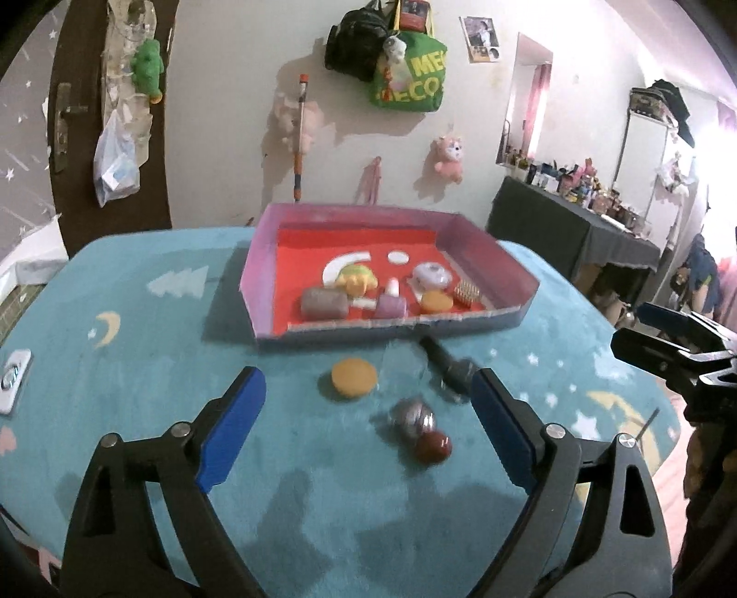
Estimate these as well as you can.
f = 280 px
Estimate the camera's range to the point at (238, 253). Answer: It's 389 mm away.
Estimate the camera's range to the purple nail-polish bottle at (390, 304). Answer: It's 297 mm away.
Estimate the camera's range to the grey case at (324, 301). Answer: It's 286 mm away.
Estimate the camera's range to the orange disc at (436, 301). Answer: It's 319 mm away.
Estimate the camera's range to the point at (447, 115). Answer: It's 1189 mm away.
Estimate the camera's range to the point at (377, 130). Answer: It's 1190 mm away.
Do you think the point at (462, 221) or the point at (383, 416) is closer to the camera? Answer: Pretty sure it's the point at (383, 416).
